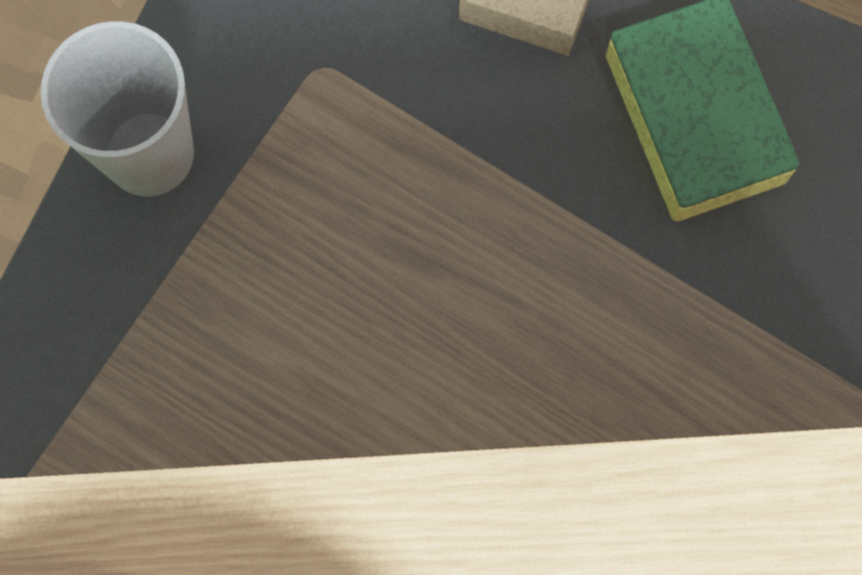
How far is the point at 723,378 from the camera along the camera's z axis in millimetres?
854

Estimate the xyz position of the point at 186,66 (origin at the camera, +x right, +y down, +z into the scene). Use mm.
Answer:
(-139, -126, 898)

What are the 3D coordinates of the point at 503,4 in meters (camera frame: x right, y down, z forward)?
(0.040, -0.156, 0.873)

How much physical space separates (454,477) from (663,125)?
0.46 m

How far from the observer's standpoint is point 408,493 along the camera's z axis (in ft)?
1.42

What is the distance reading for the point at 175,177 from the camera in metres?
0.86

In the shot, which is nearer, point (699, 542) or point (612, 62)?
point (699, 542)

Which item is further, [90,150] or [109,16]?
[109,16]

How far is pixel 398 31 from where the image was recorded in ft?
2.96

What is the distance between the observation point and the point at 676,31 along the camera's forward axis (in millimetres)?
867

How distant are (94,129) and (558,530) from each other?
50.3cm

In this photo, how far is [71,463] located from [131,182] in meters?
0.15

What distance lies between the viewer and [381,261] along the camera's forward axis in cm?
87.0

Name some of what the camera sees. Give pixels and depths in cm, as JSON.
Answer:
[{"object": "sponge", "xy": [700, 108], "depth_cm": 85.6}]

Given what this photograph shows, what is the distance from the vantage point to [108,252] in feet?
2.86

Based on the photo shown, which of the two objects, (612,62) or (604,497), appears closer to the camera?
(604,497)

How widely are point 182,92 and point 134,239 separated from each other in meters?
0.12

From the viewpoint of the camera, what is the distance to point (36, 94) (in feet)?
5.79
